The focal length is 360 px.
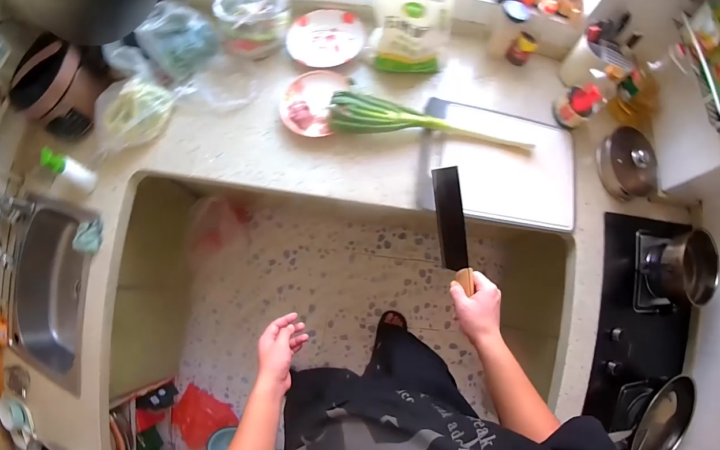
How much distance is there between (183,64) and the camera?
2.664 ft

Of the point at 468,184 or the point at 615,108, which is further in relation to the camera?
the point at 615,108

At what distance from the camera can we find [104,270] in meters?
0.765

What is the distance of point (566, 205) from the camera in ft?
2.673

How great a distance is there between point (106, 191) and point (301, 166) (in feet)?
1.833

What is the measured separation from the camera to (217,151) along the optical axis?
830 millimetres

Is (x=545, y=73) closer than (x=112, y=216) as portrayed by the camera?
No

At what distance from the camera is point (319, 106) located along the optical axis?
851mm

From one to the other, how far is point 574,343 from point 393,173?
63.8cm

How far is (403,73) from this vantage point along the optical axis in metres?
0.831

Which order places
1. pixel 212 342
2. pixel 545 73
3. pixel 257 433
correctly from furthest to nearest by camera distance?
pixel 212 342 → pixel 545 73 → pixel 257 433

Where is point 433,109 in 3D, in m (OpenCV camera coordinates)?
(0.193, -0.298, 0.883)

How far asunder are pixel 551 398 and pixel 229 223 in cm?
132.4

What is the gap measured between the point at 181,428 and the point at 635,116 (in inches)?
83.49

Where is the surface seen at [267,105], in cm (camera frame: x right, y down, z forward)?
(-23.7, -30.1, 84.9)

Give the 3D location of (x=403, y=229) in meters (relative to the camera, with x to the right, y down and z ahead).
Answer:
(0.192, 0.021, 1.591)

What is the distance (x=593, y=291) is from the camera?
78.0 cm

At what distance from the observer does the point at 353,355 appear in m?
1.467

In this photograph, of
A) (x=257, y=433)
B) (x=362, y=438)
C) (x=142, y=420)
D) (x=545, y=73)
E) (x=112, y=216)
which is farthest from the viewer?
(x=142, y=420)

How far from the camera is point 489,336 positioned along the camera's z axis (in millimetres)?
510

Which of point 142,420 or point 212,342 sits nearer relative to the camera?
point 142,420

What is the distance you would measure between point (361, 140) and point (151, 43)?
2.145 feet

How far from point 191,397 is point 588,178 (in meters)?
1.749
